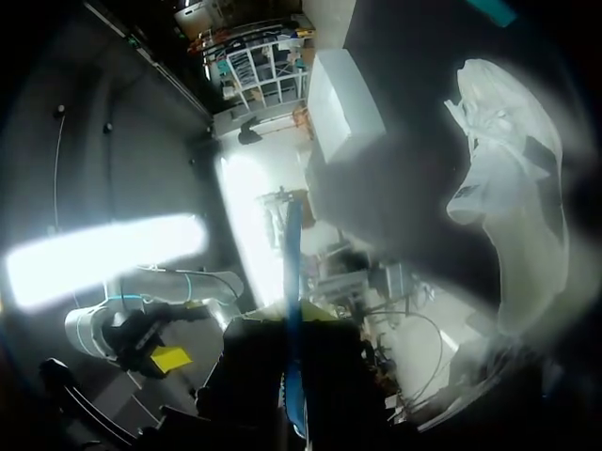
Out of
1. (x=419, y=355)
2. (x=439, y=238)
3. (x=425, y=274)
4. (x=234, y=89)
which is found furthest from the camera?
(x=234, y=89)

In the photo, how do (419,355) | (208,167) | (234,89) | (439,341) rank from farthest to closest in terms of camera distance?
1. (208,167)
2. (234,89)
3. (419,355)
4. (439,341)

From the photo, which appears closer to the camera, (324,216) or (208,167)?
(324,216)

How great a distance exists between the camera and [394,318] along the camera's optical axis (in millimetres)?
2571

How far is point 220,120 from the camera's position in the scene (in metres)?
4.49

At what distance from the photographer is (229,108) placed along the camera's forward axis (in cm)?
453.0

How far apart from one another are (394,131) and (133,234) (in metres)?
2.44

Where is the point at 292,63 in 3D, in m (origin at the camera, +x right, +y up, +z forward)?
(-0.042, 2.835, 2.544)

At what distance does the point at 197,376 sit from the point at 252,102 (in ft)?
20.10

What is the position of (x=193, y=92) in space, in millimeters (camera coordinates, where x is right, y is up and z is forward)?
(-2402, 3223, 3444)

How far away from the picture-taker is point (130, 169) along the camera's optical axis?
199.1 centimetres

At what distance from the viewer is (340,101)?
1.328ft

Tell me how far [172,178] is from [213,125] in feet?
7.29

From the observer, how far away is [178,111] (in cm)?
310.2

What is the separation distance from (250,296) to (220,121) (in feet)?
15.12

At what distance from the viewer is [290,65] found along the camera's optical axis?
125.74 inches

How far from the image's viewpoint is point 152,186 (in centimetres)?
257.5

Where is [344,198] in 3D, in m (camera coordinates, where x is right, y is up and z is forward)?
(0.274, 0.161, 1.053)

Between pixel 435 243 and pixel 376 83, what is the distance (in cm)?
39.9

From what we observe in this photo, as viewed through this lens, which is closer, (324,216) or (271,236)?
(271,236)

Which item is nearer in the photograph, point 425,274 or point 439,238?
point 439,238

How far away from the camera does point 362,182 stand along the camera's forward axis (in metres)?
0.71

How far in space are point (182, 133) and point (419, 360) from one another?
5776 millimetres
